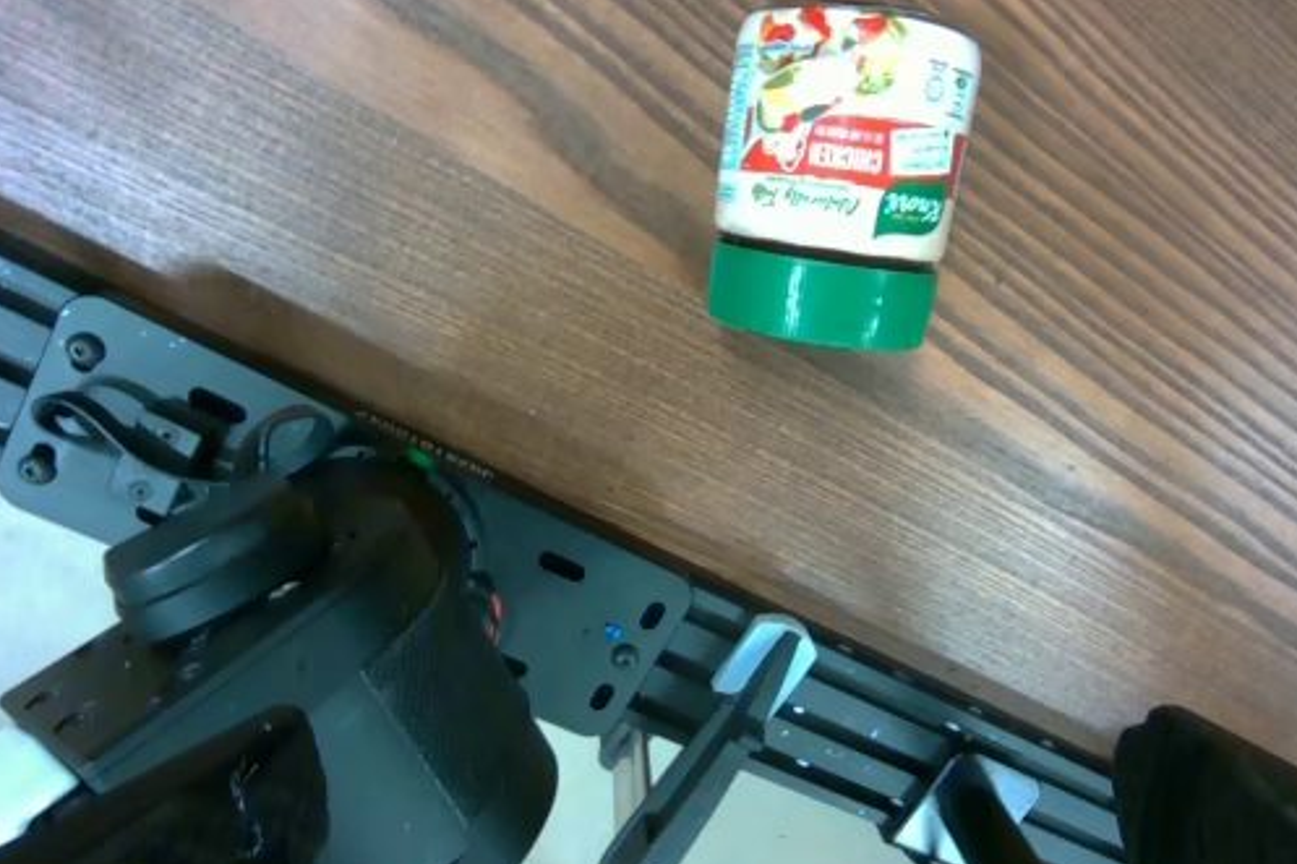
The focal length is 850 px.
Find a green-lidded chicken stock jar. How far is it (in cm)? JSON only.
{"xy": [854, 82], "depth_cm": 20.6}
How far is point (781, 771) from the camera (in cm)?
32.4
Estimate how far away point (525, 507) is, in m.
0.259
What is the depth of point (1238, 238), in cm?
30.5
